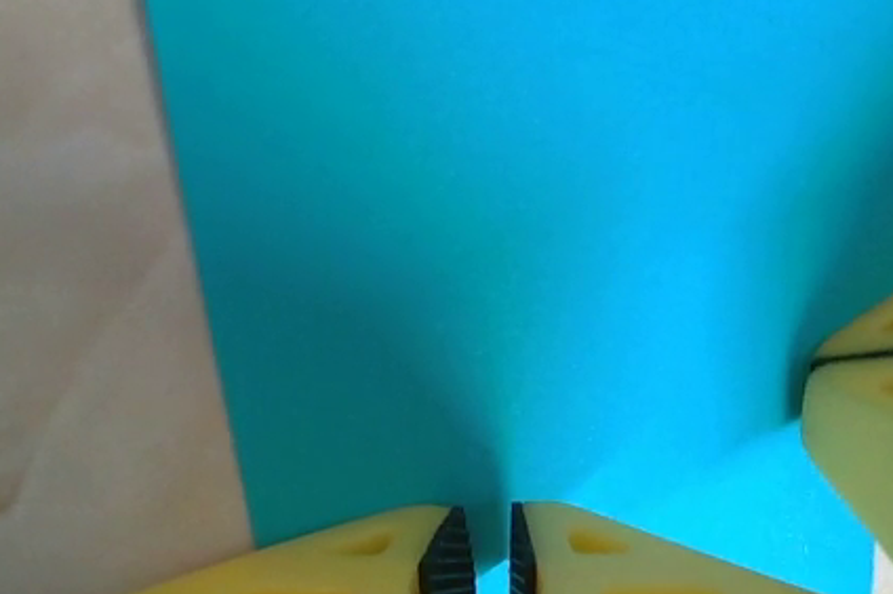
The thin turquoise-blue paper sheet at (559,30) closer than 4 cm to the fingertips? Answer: Nope
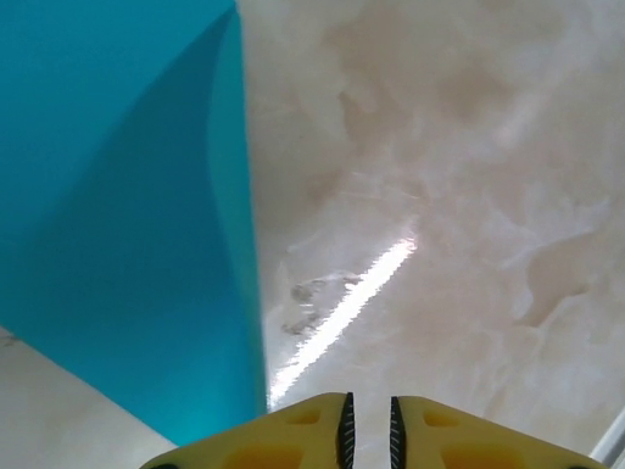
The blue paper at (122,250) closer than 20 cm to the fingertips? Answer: Yep
